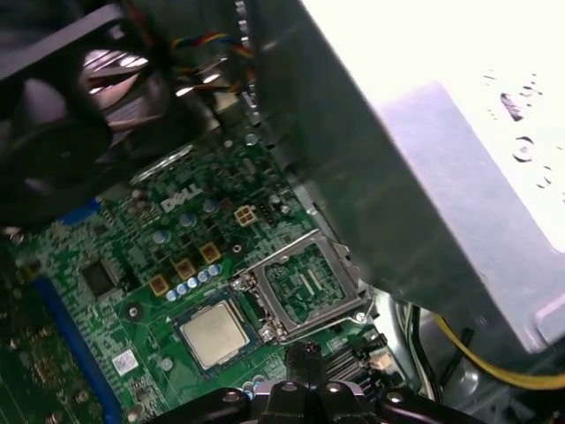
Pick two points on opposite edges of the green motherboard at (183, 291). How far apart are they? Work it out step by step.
Physical size ≈ 15.9 cm
Edges: (88, 346), (311, 219)
Size in pixels = √((311 − 88)² + (346 − 219)²) = 257 px
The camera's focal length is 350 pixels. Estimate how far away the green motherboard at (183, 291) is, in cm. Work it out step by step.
Distance = focal length × physical size / size in pixels = 350 × 15.9 / 257 = 21.7 cm
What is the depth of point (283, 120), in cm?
18.1
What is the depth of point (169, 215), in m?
0.22
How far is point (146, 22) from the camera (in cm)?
13.6
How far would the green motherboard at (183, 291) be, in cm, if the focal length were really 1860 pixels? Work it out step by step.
Distance = focal length × physical size / size in pixels = 1860 × 15.9 / 257 = 115.1 cm
